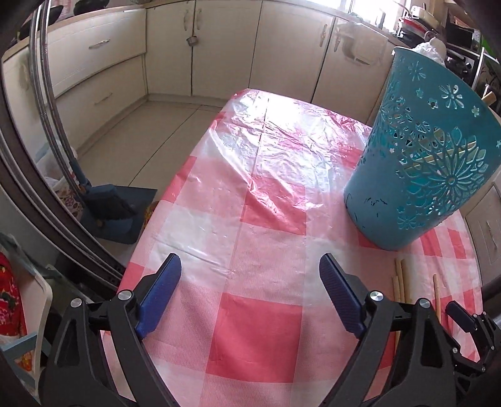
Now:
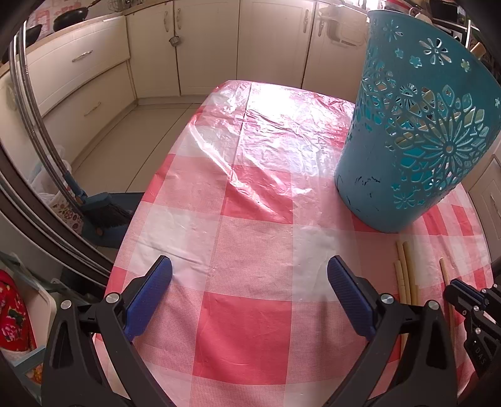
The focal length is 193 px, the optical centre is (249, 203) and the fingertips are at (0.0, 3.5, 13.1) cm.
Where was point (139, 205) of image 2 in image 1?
[159, 204]
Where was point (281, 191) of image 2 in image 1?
[296, 204]
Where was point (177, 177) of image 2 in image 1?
[198, 180]
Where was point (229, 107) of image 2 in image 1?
[248, 117]
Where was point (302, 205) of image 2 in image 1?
[315, 219]
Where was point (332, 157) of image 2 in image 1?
[343, 175]
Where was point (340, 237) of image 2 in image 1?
[346, 250]
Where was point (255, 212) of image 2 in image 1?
[273, 221]
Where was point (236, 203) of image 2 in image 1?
[255, 212]
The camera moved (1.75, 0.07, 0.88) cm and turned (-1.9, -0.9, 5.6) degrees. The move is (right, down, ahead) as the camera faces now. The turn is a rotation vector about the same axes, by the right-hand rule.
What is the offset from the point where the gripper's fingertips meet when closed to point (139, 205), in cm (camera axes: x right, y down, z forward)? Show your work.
Match in image 1: (159, 204)
Lens distortion: too large to triangulate
Depth by eye: about 13.7 cm
Right of the camera: about -8.8 cm
Down from the camera: about 0.2 cm
From the fingertips = (right, down, depth) - fingertips = (-8.8, 0.2, 13.7) - (0.0, 3.5, 13.1) = (-8.8, -3.3, 0.6) cm
Would the fingertips close on that exact spot? no
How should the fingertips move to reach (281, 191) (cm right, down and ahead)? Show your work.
Match in image 1: (296, 204)
Lens distortion: small
With the camera's turn undone = (296, 204) rotated by (1.9, 0.9, -5.6) degrees = (299, 193)
Parallax in x = 299 - 281 = 18 px
Pixels from centre = 299 - 249 = 50 px
Depth = (focal length * move right - pixels from centre * move ahead) / parallax = (193 * 1.75 - 50 * 0.88) / 18 = (337.75 - 44) / 18 = 293.75 / 18 = 16.3 cm
Right of the camera = (x - centre x) * depth / focal length = (281 - 249) * 16.3 / 193 = 2.7 cm
Down from the camera = (y - centre y) * depth / focal length = (191 - 203) * 16.3 / 193 = -1.0 cm
From the fingertips = (right, down, depth) - fingertips = (2.7, -1.0, 16.3) - (0.0, 3.5, 13.1) = (2.7, -4.5, 3.2) cm
Would the fingertips close on that exact spot? no
